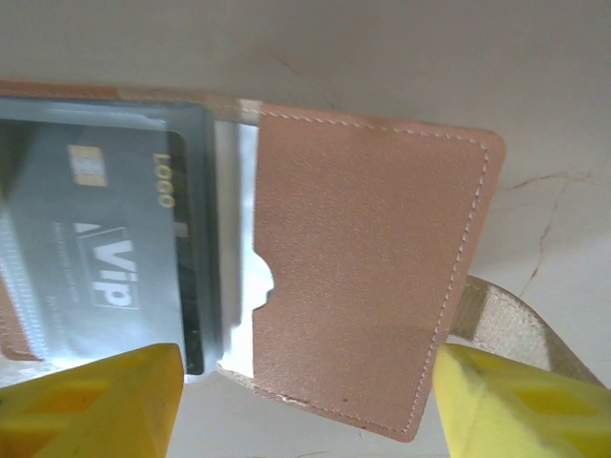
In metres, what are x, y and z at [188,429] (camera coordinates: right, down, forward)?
(-0.053, 0.093, 0.173)

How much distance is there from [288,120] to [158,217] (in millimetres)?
47

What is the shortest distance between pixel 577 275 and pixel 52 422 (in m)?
0.151

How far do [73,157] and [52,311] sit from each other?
2.29 inches

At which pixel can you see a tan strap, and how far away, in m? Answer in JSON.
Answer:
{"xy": [506, 329], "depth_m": 0.117}

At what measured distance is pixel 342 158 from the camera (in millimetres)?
92

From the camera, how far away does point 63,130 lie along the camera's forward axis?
0.318ft

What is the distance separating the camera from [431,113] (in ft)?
0.345

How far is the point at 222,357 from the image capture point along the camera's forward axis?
0.139 metres

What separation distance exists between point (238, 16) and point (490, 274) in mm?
112

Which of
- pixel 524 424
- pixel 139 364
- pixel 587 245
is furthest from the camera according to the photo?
pixel 587 245

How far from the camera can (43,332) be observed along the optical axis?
0.428ft

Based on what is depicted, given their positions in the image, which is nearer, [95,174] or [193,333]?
[95,174]

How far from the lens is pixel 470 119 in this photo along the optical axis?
0.347 feet

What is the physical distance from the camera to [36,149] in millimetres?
100

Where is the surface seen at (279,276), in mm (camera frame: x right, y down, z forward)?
(-7, 14, 109)

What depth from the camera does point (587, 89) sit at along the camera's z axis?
101mm

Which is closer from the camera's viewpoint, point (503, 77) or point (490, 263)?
point (503, 77)
